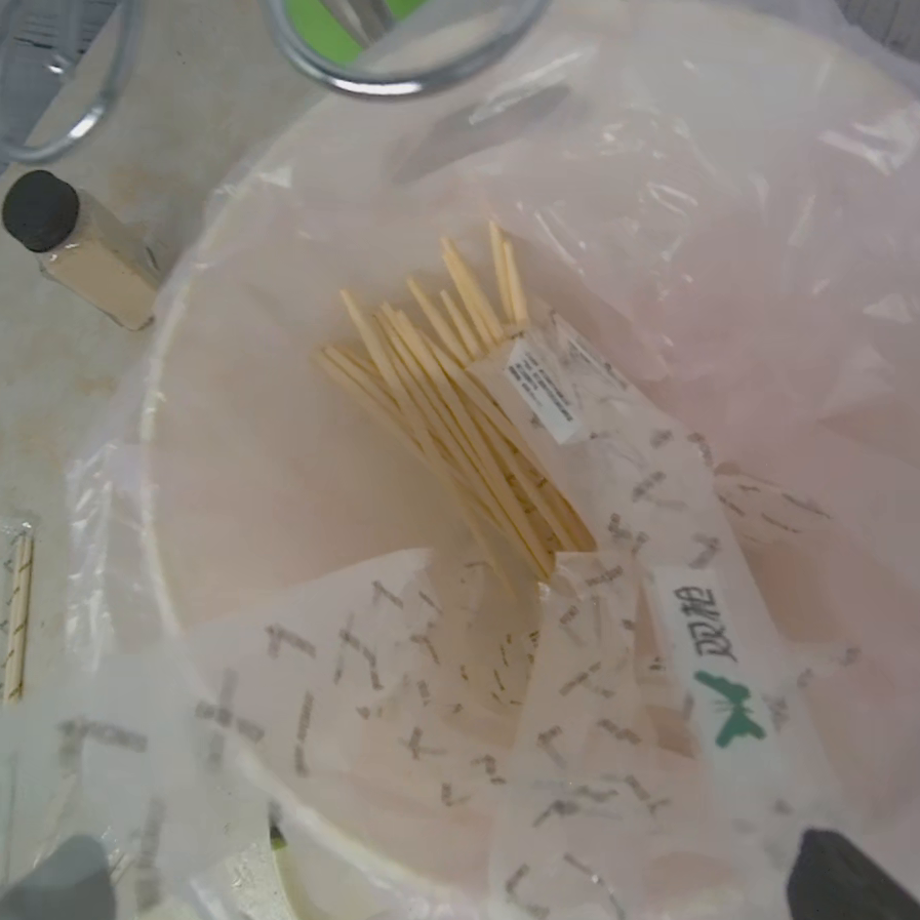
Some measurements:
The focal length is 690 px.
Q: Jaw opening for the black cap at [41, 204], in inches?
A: About 1.7 inches across.
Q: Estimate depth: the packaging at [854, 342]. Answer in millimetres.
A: It's 159 millimetres away.
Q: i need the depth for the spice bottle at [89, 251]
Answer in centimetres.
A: Depth: 40.1 centimetres.
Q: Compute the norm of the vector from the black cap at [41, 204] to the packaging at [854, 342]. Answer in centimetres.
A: 41.9 centimetres
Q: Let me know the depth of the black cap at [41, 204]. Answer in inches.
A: That's 15.5 inches.
